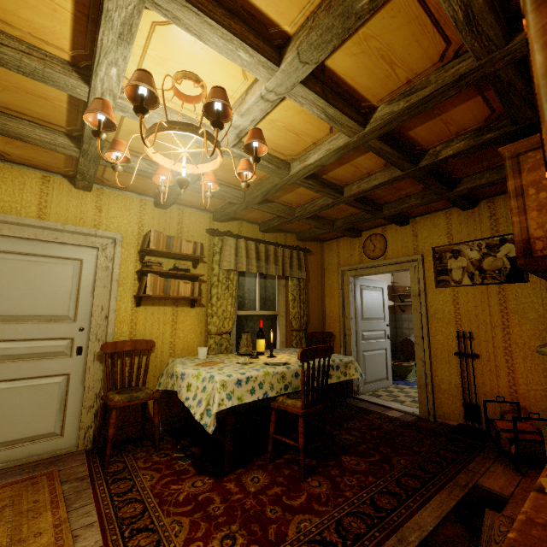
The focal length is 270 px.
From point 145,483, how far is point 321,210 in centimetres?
341

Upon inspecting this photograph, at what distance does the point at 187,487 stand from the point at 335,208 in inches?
140

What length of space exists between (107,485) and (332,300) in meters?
4.13

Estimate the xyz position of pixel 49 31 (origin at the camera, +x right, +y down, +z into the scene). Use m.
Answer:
(-1.22, -1.32, 1.48)

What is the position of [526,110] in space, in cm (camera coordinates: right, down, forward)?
(174, -112, 188)

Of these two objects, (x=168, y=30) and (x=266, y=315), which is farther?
(x=266, y=315)

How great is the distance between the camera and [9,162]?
109 inches

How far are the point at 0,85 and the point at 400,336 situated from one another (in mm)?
7646

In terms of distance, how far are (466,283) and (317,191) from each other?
7.63 feet

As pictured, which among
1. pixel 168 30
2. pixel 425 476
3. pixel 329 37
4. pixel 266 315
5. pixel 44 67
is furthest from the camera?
pixel 266 315

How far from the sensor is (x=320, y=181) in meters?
3.03

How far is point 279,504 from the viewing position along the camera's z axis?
80.4 inches

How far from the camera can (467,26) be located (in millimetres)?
1335

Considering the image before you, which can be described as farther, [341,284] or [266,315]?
[341,284]

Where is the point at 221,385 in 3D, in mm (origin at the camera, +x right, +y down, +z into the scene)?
(-446, 969, 2357)

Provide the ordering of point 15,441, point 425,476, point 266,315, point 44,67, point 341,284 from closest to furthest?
point 44,67
point 425,476
point 15,441
point 266,315
point 341,284

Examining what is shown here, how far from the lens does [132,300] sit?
3.31 meters

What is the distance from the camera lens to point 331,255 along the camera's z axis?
543 cm

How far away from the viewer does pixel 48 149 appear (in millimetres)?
2564

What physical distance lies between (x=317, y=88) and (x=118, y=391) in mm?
3283

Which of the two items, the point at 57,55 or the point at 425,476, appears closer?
the point at 57,55

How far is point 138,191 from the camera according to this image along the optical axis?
3.43 metres

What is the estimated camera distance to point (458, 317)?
3.61m
